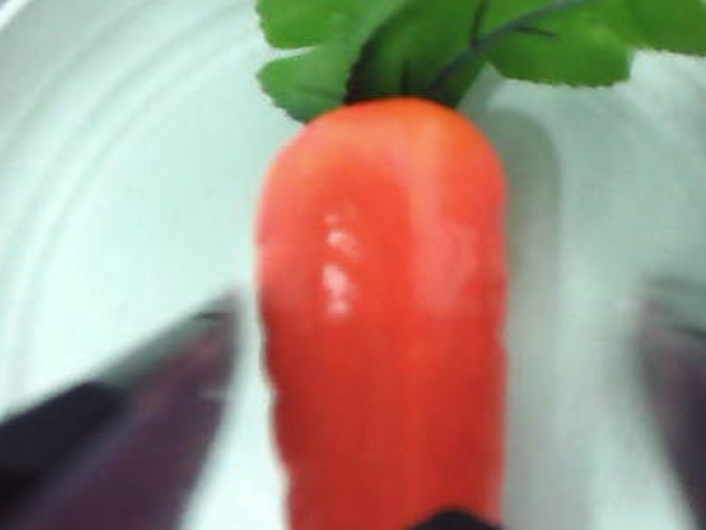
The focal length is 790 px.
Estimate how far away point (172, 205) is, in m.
0.169
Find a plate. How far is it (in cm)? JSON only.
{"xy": [60, 177], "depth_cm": 17.1}
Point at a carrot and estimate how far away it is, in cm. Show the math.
Pixel: (383, 301)
Endpoints: (264, 339), (502, 339)
Span in the image = 502 - 264 = 238 px
True span ≈ 3.7 cm
Depth = focal length · true span / span in the image = 790 · 3.7 / 238 = 12.3 cm
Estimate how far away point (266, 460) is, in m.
0.152
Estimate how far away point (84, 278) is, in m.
0.170
